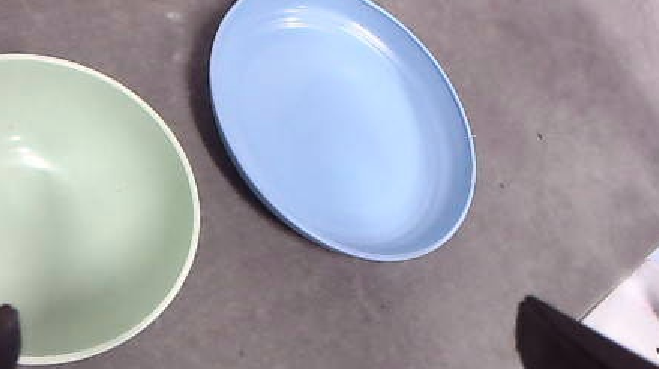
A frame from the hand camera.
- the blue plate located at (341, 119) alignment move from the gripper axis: right 4.6 centimeters and down 6.3 centimeters
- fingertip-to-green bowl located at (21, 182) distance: 24.3 centimeters
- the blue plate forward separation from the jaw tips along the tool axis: 32.6 centimeters
